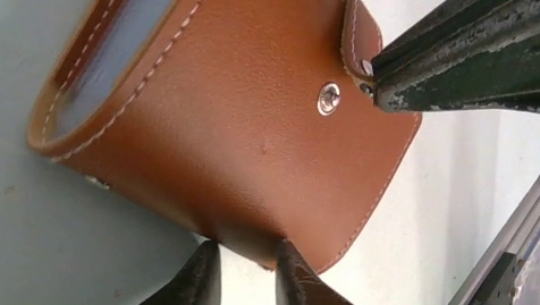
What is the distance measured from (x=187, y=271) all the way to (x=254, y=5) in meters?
0.062

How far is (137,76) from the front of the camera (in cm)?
9.2

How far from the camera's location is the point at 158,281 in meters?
0.137

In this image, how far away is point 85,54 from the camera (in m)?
0.105

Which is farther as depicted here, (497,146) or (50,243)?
(497,146)

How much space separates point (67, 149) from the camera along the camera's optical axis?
3.73 inches

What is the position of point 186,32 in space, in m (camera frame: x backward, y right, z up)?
(-0.096, -0.016, 0.023)

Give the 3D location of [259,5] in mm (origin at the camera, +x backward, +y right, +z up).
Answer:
(-106, -2, 31)

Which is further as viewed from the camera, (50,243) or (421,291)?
(421,291)

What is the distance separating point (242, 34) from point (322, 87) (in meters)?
0.032

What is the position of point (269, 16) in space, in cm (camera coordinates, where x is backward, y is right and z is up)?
(-10.9, 0.0, 2.9)

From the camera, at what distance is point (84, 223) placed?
0.116 m

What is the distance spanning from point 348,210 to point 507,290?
346mm

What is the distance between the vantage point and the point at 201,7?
3.78 inches

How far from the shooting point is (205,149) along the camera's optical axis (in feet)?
0.359

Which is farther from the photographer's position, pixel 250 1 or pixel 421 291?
pixel 421 291

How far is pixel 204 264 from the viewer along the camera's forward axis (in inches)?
4.65

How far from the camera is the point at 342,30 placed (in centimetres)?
12.6

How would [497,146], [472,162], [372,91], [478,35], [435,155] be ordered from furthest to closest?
[497,146] → [472,162] → [435,155] → [372,91] → [478,35]

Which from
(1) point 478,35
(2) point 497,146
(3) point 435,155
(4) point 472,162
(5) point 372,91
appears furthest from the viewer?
(2) point 497,146

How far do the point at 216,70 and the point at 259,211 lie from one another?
4.3 cm

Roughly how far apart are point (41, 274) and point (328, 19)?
92 millimetres

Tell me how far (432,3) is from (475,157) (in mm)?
133
